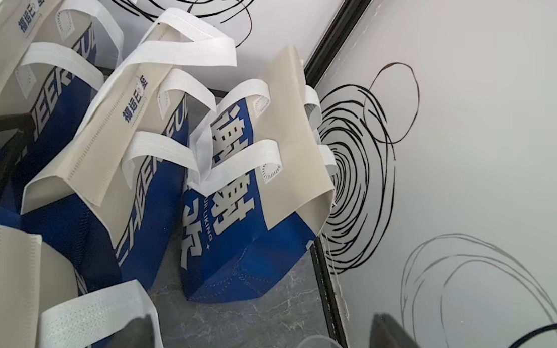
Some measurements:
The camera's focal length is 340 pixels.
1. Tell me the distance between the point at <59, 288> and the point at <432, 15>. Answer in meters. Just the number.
0.511
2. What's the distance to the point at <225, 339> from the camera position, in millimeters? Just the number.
451
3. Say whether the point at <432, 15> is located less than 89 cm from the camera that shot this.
Yes
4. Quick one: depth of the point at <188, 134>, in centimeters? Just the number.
40.8
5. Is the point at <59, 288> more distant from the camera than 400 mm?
No
